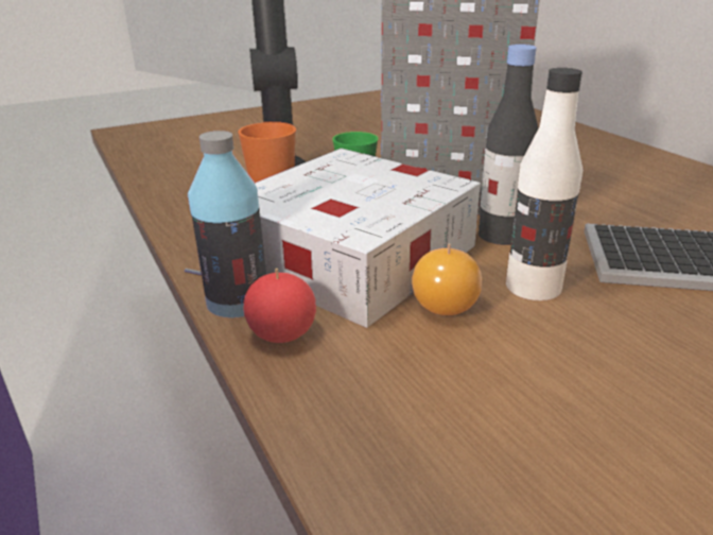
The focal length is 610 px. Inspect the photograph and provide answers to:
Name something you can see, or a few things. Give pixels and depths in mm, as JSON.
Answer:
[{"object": "bottle", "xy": [548, 194], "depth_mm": 583}, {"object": "cup", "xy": [267, 151], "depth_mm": 803}, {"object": "box", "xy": [362, 227], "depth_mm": 607}]

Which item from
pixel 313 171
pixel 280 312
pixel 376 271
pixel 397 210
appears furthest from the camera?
pixel 313 171

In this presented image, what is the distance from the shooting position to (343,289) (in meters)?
0.600

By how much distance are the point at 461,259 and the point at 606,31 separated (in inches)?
30.04

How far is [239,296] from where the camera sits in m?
0.611

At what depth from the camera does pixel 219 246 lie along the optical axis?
58.2 cm

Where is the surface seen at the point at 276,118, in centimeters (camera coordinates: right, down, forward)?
(-11.6, -21.5, 87.7)

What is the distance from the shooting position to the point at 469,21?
0.718 metres

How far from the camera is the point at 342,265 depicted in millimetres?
588

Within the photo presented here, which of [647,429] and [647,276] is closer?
[647,429]

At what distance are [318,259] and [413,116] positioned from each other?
0.287 m

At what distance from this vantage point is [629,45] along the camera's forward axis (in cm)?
107.4

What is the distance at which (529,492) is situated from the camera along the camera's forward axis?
42.4 centimetres

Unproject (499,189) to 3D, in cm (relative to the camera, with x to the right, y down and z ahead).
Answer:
(17.1, -9.3, 72.1)

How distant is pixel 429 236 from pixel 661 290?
262 mm

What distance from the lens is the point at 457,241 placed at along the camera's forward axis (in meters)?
0.709

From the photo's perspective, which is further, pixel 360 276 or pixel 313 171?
pixel 313 171

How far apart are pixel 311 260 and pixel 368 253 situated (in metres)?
0.076
